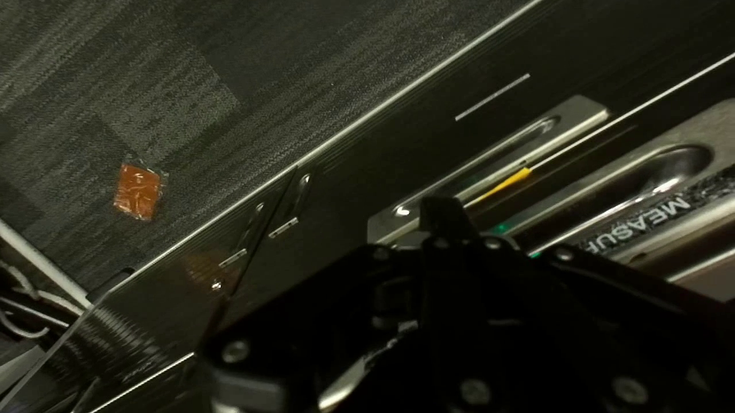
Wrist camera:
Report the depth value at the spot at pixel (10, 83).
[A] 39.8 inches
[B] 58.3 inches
A

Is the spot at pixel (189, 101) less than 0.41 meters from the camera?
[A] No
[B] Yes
A

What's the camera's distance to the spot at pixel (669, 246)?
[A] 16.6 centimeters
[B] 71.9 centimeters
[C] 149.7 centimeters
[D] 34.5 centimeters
A

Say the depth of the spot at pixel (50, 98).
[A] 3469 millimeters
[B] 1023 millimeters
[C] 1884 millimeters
B

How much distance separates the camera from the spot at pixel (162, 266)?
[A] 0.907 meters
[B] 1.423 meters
A

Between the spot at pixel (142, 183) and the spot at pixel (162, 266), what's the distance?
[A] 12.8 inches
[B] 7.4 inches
A

